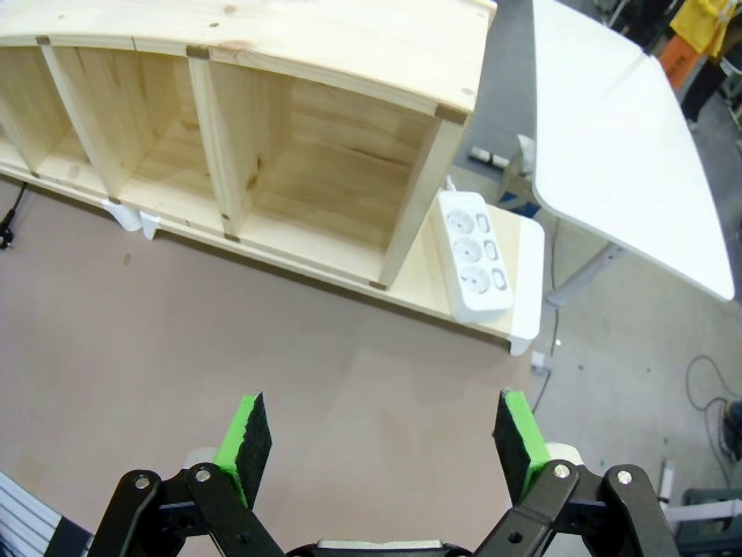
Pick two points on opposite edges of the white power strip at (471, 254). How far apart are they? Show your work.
Actual size ~ 7.9 cm
Endpoints: (440, 261), (499, 248)
Size in the image = sqrt((499 - 440)**2 + (261 - 248)**2) = 60 px
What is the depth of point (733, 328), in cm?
194.1
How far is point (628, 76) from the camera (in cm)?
109.3
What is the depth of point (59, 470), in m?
0.386
